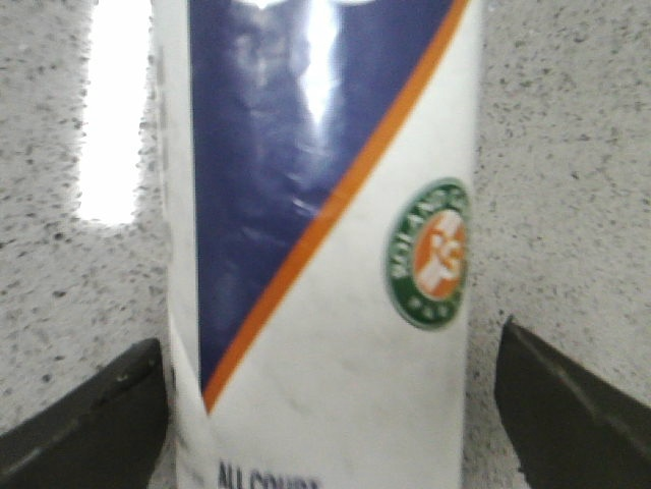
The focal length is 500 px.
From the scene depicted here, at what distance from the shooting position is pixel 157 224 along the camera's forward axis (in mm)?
150

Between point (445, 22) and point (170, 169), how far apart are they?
0.173 ft

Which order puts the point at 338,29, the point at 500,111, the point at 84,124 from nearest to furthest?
the point at 338,29
the point at 84,124
the point at 500,111

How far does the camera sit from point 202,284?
87mm

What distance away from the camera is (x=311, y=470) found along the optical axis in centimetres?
8.8

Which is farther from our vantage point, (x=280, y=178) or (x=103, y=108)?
(x=103, y=108)

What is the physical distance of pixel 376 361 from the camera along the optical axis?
0.087 metres

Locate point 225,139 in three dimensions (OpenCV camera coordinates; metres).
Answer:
(-0.016, -0.015, 0.080)

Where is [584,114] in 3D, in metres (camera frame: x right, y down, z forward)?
(0.090, -0.041, 0.174)

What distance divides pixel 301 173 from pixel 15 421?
0.429 feet

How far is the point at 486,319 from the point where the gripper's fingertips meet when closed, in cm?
8.3

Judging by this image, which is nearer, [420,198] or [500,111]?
[420,198]

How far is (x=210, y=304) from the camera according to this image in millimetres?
87

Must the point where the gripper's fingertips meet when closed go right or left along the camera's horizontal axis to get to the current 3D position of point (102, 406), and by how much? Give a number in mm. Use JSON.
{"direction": "left", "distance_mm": 40}

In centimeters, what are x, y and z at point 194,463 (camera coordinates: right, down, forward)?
(-2.4, 4.3, 9.4)

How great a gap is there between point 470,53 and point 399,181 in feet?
0.082

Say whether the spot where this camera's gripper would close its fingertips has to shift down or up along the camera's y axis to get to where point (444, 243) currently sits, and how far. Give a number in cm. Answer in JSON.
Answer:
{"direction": "up", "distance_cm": 3.0}

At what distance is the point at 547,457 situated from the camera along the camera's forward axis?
0.094 metres

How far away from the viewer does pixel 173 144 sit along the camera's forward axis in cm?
8.8

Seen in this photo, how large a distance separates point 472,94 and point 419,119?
13 millimetres

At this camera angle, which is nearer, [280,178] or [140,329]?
[280,178]

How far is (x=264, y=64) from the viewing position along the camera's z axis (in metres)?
0.077

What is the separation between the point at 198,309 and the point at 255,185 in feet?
0.082

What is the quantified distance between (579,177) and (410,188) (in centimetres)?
12.2

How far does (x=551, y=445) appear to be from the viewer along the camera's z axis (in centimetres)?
9.2

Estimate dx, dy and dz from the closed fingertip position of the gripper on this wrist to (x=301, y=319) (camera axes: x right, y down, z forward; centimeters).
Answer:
(-0.6, -1.7, -3.3)

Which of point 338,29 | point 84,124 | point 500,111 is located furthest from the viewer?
point 500,111
